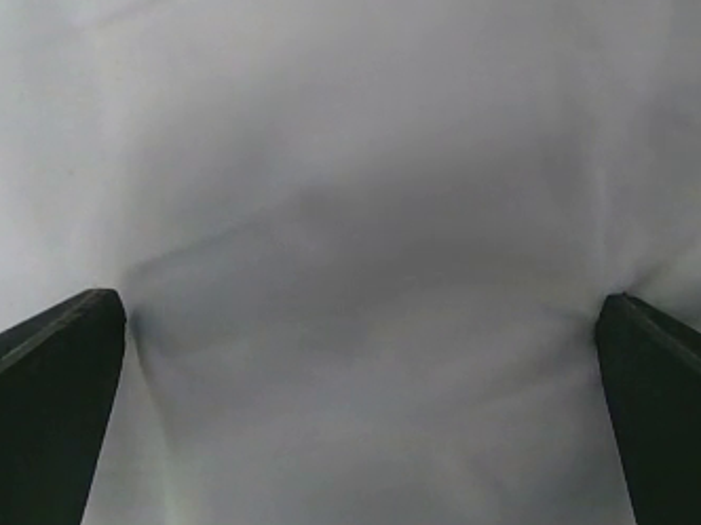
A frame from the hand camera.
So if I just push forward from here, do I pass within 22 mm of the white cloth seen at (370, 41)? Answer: No.
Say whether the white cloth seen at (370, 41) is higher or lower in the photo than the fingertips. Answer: The white cloth seen at (370, 41) is higher in the photo.
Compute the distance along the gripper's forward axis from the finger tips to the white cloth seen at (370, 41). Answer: 29 mm from the fingertips.
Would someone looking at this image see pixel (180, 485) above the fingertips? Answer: No.
